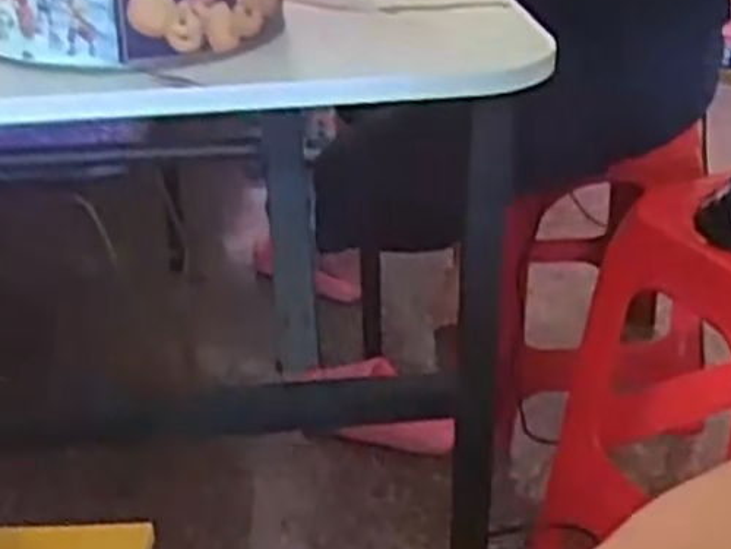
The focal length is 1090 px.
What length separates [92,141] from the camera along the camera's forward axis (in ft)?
2.436

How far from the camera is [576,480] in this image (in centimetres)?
116.4

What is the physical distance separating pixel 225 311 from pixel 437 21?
1273mm

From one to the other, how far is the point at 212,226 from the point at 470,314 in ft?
2.028

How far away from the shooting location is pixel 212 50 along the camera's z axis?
629mm

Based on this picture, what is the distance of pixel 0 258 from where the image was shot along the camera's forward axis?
1.828 meters

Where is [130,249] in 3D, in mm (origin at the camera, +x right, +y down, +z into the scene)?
(-397, -42, 1845)

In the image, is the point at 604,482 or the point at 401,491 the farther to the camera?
the point at 401,491

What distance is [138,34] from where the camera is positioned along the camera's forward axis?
2.001 ft

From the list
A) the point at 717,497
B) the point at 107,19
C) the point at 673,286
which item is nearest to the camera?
the point at 717,497

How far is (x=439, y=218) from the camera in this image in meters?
1.184

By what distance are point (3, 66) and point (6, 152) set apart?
5.59 inches

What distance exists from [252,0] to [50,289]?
4.416 feet

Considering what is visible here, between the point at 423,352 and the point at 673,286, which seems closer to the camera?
the point at 673,286

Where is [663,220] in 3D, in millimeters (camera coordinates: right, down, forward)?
(263, -48, 955)

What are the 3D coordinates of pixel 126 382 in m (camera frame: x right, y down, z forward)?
(-0.446, 0.202, 2.043)

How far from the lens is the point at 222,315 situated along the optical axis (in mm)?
1959

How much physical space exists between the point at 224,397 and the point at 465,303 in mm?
858

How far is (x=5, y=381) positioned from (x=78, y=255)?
11.66 inches

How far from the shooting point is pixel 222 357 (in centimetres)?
204.5

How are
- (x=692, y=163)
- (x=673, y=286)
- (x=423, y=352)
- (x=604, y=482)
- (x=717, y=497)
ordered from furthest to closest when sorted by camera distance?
(x=423, y=352), (x=692, y=163), (x=604, y=482), (x=673, y=286), (x=717, y=497)

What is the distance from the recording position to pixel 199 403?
2089mm

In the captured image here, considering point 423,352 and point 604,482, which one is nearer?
point 604,482
